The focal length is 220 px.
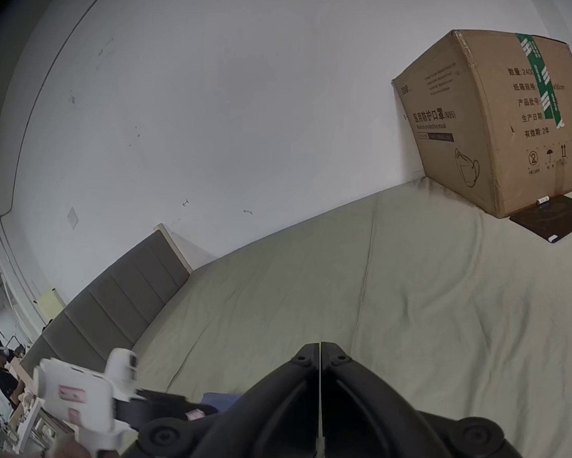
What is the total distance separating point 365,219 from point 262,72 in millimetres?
852

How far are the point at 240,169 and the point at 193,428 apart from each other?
1.17 meters

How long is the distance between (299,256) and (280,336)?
0.36 metres

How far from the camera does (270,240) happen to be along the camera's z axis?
3.695ft

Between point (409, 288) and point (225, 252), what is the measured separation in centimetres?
114.8

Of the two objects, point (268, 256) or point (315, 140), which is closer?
point (268, 256)

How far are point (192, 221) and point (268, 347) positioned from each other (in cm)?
106.1

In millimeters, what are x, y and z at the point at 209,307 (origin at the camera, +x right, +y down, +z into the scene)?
(-292, 282, 768)

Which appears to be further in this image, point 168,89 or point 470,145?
point 168,89

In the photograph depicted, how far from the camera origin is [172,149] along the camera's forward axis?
3.773 ft

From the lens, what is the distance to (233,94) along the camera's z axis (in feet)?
3.24

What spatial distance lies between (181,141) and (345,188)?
0.94 m

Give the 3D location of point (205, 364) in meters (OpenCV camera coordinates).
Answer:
(-0.214, 0.330, 0.472)

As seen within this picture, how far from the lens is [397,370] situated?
0.818ft

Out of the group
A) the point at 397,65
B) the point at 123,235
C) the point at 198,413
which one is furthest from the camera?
the point at 123,235

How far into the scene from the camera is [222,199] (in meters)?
1.21

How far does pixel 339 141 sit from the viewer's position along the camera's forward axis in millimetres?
992

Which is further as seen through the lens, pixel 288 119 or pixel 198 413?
pixel 288 119

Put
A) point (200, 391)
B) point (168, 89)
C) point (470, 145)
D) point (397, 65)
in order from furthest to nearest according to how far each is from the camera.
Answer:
point (168, 89), point (397, 65), point (470, 145), point (200, 391)

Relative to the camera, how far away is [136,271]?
1.03 m

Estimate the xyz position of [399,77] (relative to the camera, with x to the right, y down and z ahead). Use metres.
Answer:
(0.454, -0.679, 0.741)

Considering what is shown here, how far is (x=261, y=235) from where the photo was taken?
1251 mm

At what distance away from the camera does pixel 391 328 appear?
0.32 meters
